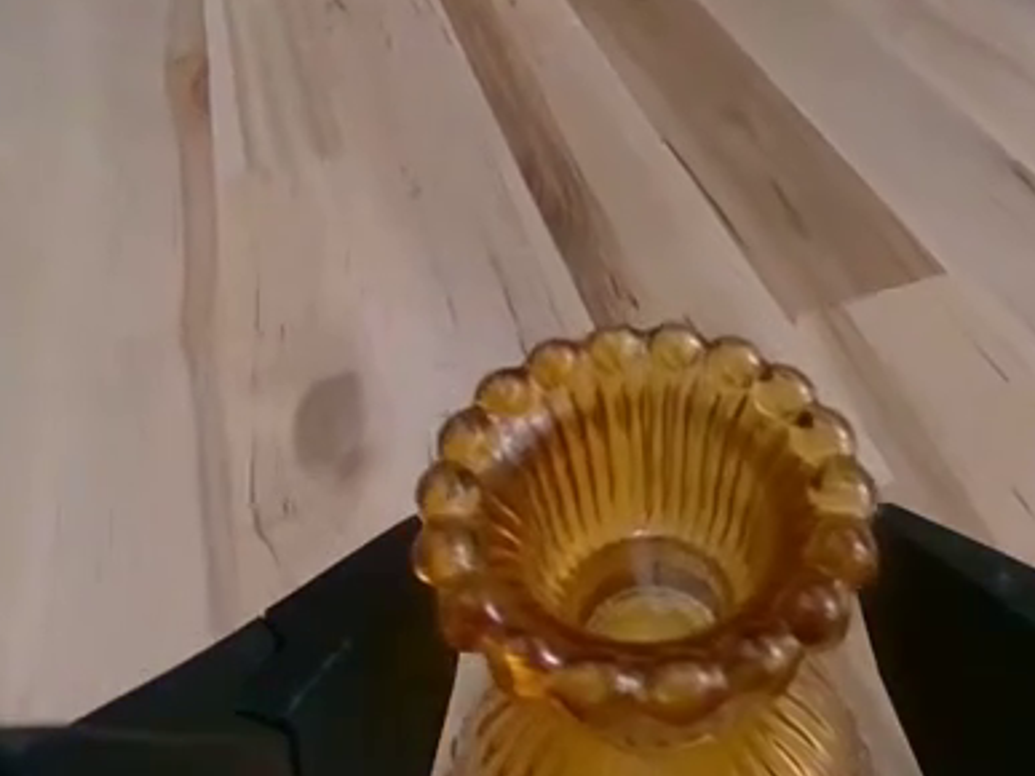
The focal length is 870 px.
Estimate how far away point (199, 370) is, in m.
0.21
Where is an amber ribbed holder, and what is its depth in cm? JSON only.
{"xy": [645, 491], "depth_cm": 9.2}
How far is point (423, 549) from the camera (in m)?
0.08
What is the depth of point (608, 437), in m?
0.09
